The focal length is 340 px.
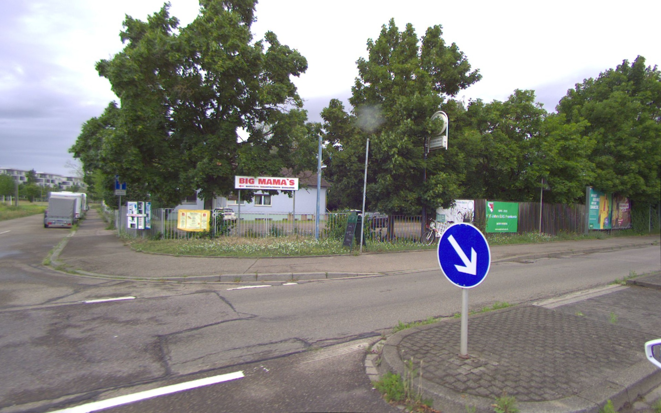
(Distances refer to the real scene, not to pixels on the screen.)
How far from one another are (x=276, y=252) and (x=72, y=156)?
11.1 meters

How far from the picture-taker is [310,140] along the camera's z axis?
15.2 metres

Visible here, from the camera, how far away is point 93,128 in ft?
42.2

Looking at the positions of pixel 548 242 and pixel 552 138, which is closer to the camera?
pixel 548 242

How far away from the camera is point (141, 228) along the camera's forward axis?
13.3 meters

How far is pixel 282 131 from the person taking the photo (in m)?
14.1

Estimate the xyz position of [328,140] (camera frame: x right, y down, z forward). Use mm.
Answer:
(-203, -3362, 17378)

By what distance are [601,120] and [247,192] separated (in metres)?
23.5

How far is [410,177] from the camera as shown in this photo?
15.6m

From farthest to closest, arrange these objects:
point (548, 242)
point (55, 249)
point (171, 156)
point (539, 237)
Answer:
point (539, 237) → point (548, 242) → point (171, 156) → point (55, 249)

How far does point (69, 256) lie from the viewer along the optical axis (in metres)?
9.11

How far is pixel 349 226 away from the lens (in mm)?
11005

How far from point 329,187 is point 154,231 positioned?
41.0 m

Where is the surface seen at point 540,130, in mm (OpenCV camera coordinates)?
(11168, -4038, 18254)

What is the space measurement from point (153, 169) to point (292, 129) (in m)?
5.61

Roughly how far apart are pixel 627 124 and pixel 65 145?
3345cm

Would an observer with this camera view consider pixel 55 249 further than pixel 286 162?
No

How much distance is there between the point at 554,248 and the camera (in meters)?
13.2

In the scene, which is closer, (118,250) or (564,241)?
(118,250)

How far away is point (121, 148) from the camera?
12.1 metres

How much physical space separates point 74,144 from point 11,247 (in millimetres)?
4237

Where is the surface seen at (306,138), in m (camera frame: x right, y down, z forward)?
(-1.14, -2.89, 14.45)

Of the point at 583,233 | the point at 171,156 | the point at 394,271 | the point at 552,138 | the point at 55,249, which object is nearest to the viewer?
the point at 394,271
